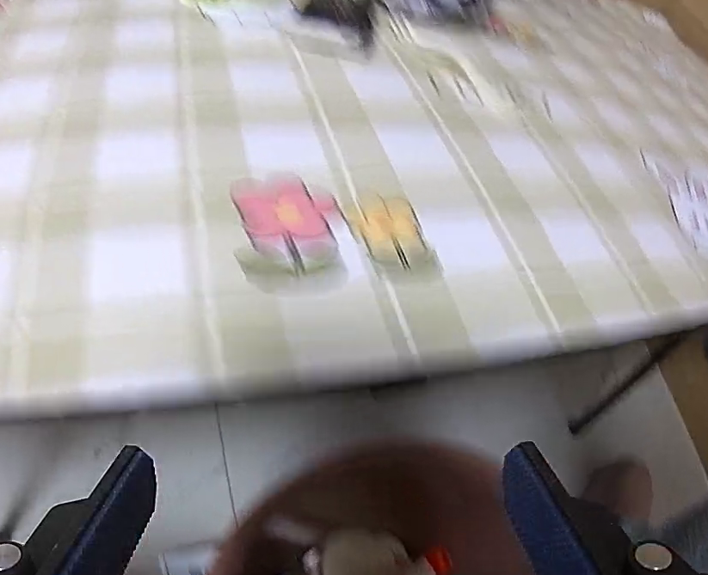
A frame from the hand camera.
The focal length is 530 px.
Q: What is the depth value of the spot at pixel x=530, y=350?
A: 19.6 centimeters
Q: Please tell me whether the table near x=28, y=183 or the spot at pixel x=6, y=574 is farther from the camera.
A: The table near x=28, y=183
Q: Work out how far the spot at pixel x=149, y=259 is from the camera's viewpoint.
A: 17.8 centimeters
